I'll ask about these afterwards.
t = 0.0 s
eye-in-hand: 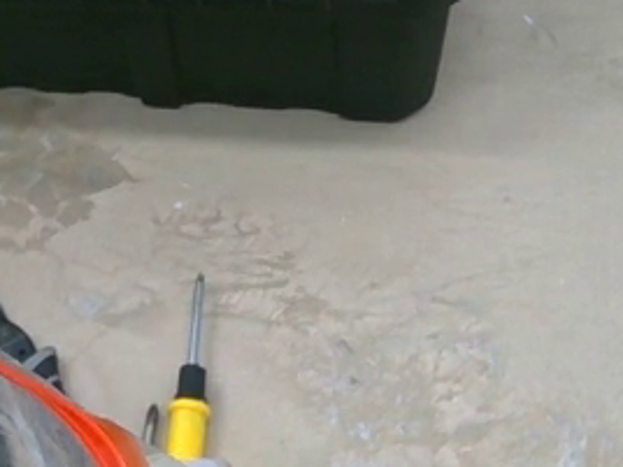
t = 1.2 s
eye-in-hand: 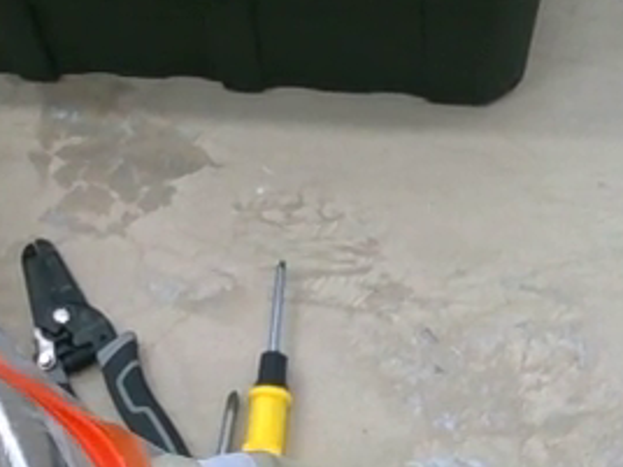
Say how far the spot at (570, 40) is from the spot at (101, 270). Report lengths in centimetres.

26.6 cm

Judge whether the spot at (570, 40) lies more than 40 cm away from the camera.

yes

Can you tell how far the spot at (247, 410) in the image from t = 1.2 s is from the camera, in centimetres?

About 43.6 cm from the camera.

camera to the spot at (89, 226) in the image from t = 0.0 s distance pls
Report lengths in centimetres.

It's roughly 49.6 cm from the lens.

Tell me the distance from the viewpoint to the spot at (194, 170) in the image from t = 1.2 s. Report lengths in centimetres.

I'd estimate 51.6 cm.

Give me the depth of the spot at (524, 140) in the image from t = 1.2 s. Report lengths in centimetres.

Estimated at 51.1 cm.

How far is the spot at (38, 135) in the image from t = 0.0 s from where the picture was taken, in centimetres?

Maybe 53.3 cm.

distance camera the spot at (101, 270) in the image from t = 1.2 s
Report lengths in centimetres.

Approximately 48.5 cm.

